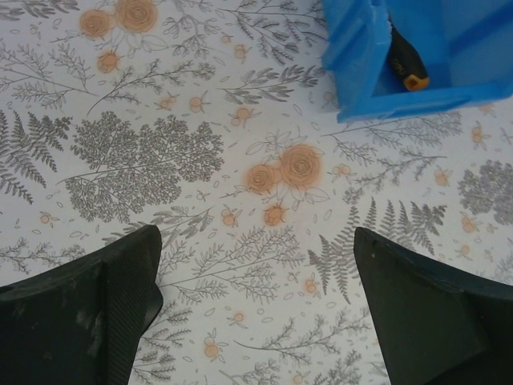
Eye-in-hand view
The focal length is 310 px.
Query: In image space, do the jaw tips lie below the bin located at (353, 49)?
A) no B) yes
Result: B
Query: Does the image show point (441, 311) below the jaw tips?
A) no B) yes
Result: B
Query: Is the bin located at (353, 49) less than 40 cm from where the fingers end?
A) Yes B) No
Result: A
